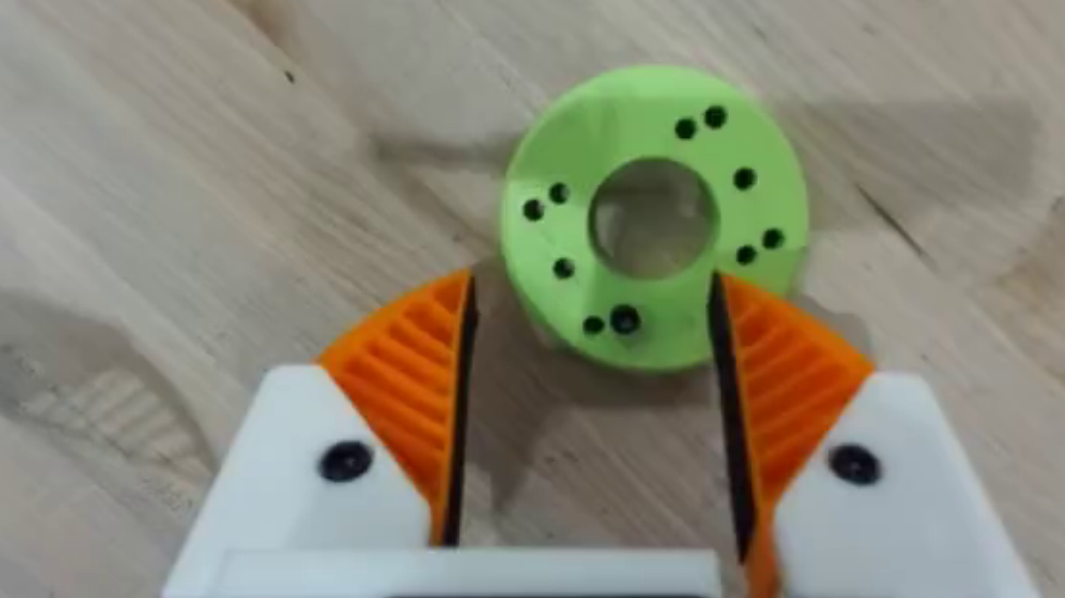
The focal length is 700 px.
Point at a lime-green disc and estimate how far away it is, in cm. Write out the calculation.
Position in the image: (648, 110)
Edge pixels: (535, 314), (766, 113)
Apparent size = √((766 − 535)² + (314 − 113)²) = 306 px
True size ≈ 8.8 cm
Depth = focal length × true size ÷ apparent size = 700 × 8.8 ÷ 306 = 20.1 cm
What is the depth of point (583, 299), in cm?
20.6
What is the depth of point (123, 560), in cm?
24.0
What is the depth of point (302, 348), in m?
0.231
